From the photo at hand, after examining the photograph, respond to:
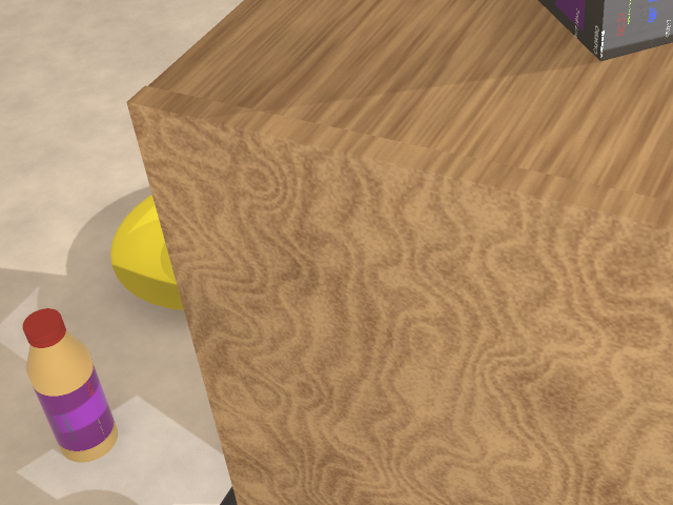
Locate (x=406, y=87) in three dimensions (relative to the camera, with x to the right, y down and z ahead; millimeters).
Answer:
(23, -54, 344)

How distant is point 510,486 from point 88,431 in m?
0.539

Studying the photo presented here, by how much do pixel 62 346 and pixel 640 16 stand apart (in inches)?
22.89

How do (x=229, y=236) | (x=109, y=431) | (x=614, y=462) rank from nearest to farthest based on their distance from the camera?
(x=614, y=462), (x=229, y=236), (x=109, y=431)

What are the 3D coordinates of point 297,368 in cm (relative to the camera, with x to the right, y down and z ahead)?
(-1.5, 4.5, 40.7)

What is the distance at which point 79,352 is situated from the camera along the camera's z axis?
820mm

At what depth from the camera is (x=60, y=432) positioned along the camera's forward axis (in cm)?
85.3

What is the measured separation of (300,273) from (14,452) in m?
0.606

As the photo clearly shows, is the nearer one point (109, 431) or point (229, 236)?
point (229, 236)

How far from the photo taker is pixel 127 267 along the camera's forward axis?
1030 mm

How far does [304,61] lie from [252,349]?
117 mm

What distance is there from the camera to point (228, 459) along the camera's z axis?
48.0 centimetres

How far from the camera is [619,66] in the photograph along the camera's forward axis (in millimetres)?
340

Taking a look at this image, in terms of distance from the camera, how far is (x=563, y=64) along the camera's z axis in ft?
1.132

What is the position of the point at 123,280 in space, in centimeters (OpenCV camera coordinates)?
(-20.5, 2.7, 101.0)

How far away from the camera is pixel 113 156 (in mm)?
1208

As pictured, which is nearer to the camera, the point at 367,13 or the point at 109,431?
the point at 367,13

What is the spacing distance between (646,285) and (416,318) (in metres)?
0.084

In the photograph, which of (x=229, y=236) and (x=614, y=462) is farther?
(x=229, y=236)

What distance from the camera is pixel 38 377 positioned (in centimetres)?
81.2

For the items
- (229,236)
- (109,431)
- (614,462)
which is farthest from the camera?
(109,431)

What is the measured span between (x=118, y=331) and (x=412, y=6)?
2.191 ft

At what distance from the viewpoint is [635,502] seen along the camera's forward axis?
359 mm
